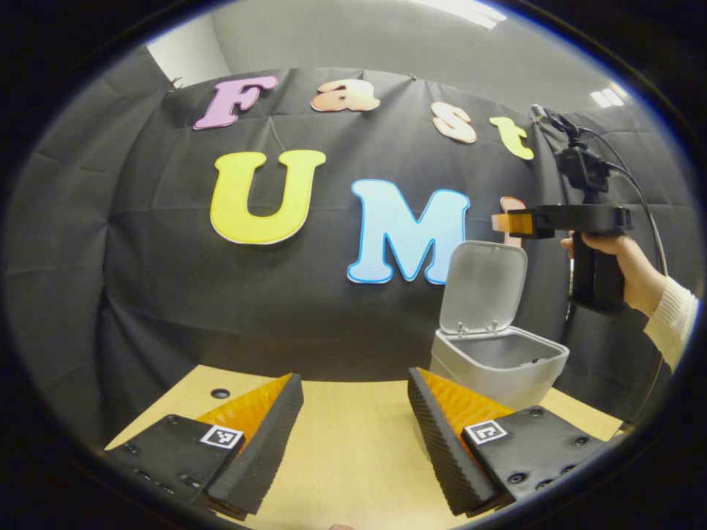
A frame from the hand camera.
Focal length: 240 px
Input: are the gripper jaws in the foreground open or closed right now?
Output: open, nothing between them
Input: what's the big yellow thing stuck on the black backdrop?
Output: It's a cutout of the letter U.
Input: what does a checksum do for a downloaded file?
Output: It lets you check that the file wasn't corrupted or changed by comparing a computed value with the expected one.
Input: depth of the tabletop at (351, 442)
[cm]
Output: around 38.3 centimetres
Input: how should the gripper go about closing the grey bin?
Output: Push the lid gently from behind so it swings down on its hinge, without shoving the bin along the table.
